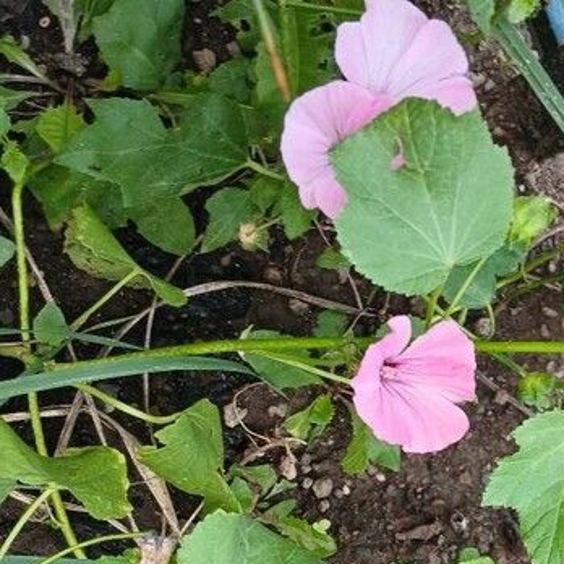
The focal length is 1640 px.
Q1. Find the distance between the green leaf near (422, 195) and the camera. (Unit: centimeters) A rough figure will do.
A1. It's 56 centimetres away.

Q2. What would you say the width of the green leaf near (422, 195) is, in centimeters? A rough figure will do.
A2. Around 7 centimetres across.

